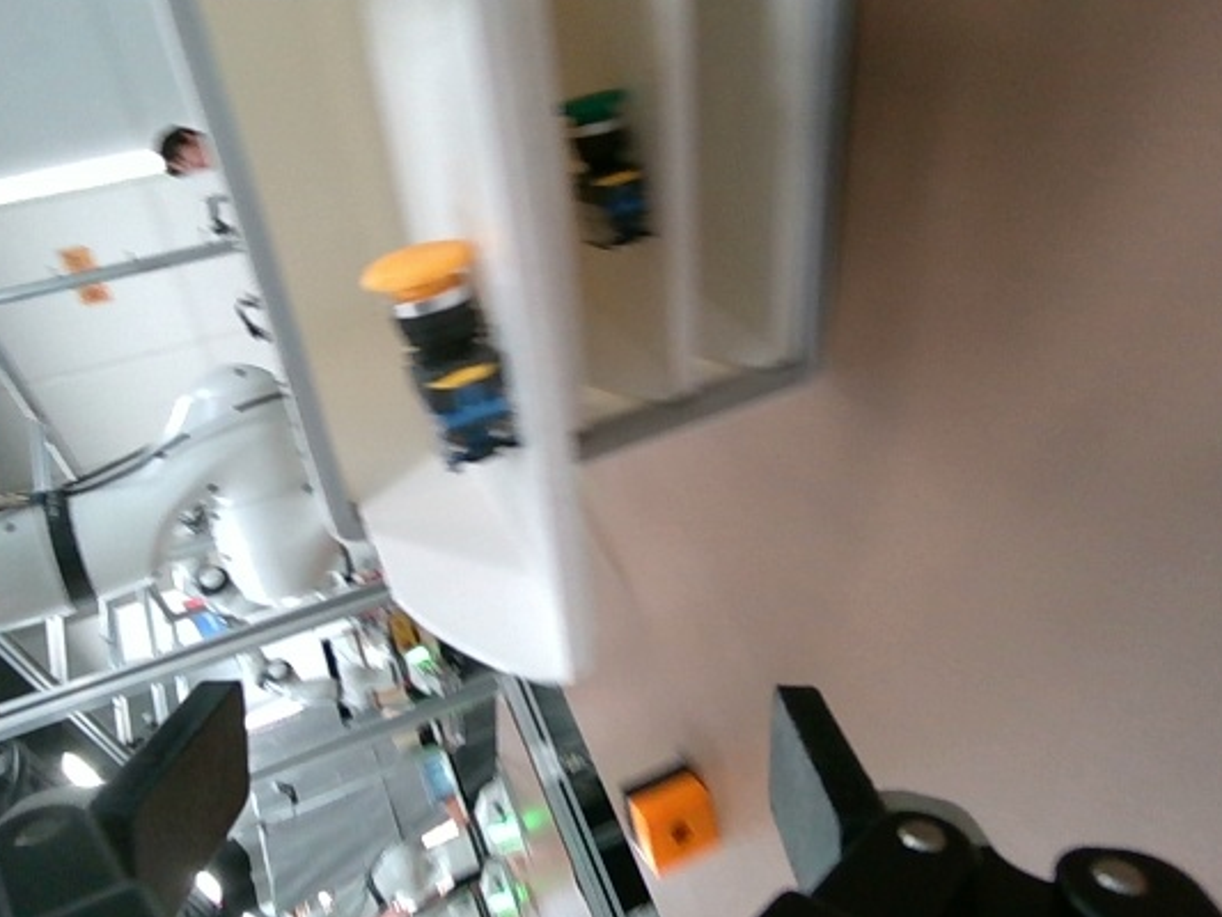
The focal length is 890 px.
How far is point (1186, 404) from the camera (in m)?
0.31
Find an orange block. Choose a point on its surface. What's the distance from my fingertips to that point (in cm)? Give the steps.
Where the fingertips would meet: at (508, 733), depth ≈ 16.4 cm
Orange block: at (672, 812), depth ≈ 90.3 cm
Ahead = object depth − fingertip depth = 90.3 − 16.4 = 73.9 cm
Right of the fingertips ≈ 12.1 cm
Down from the fingertips ≈ 36.2 cm
Straight-line distance = √(ahead² + right² + down²) = √(73.9² + 12.1² + 36.2²) = 83.2 cm
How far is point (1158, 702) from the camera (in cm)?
35.6
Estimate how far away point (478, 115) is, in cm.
28.8
